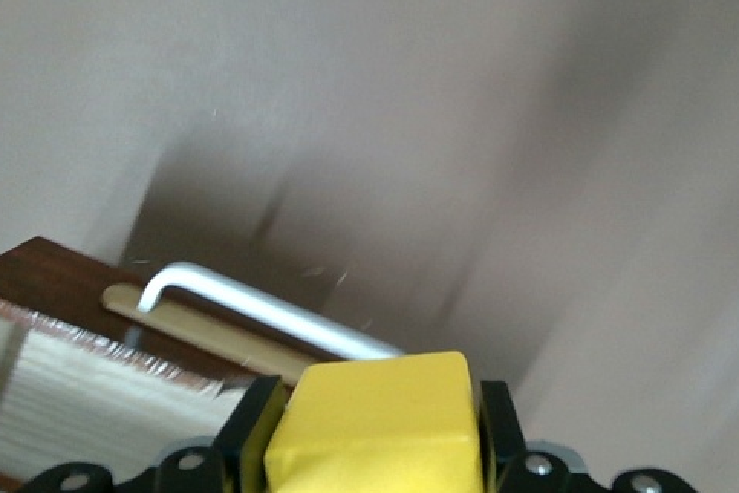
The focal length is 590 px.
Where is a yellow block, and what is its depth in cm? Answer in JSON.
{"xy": [374, 453], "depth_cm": 12.2}
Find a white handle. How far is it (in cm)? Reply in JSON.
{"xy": [335, 339], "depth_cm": 35.0}
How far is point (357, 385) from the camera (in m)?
0.142
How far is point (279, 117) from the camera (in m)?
0.463
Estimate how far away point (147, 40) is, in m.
0.442
